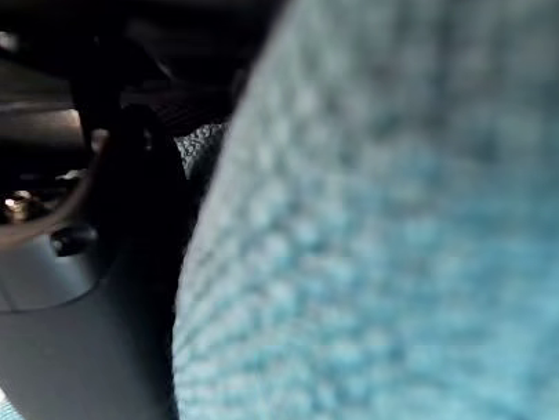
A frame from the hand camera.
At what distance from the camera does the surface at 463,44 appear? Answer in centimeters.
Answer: Roughly 3.9 cm from the viewpoint.
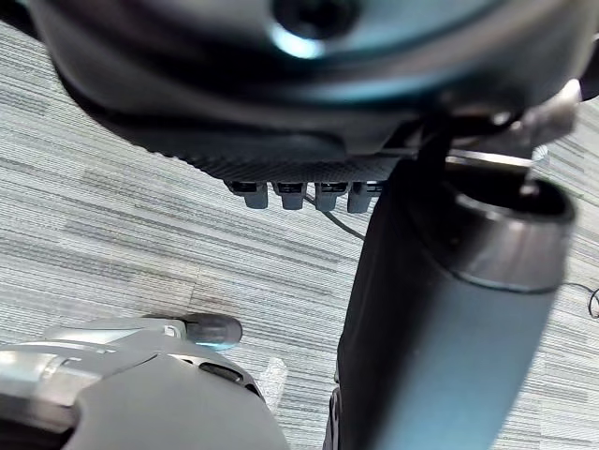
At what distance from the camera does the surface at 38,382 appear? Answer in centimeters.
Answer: Roughly 12.5 cm from the viewpoint.
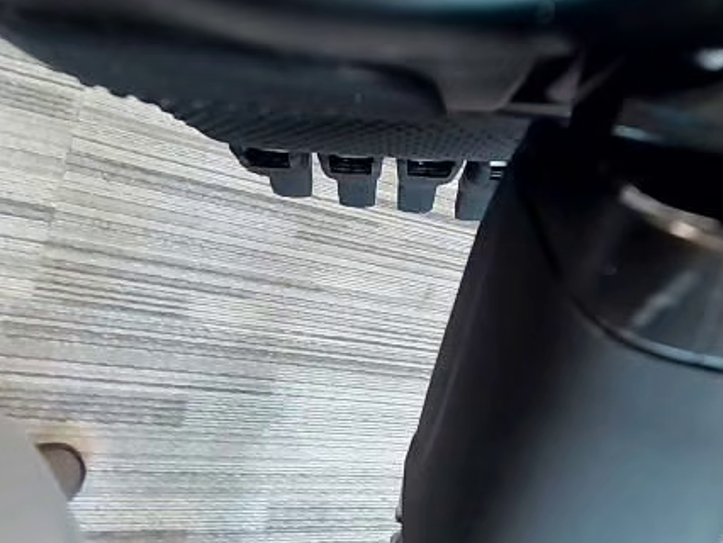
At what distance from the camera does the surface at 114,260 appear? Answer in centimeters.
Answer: Roughly 56.3 cm from the viewpoint.
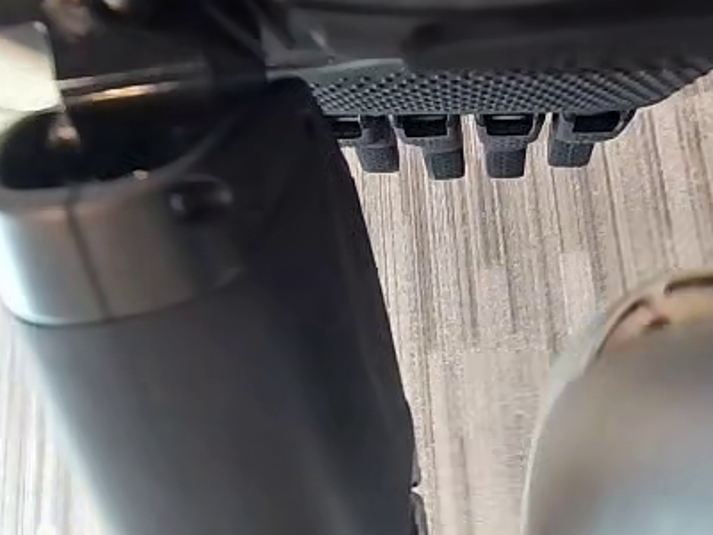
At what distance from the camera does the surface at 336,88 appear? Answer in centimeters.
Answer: Roughly 7.2 cm from the viewpoint.
